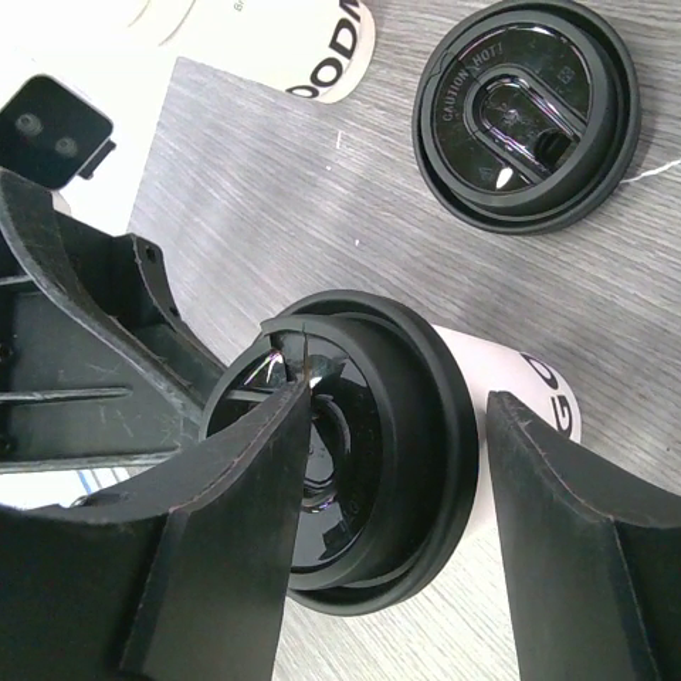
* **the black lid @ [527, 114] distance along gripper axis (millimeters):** 115
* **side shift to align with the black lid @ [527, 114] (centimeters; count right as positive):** +4.7
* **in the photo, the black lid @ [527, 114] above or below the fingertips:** above
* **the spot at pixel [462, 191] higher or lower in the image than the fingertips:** higher
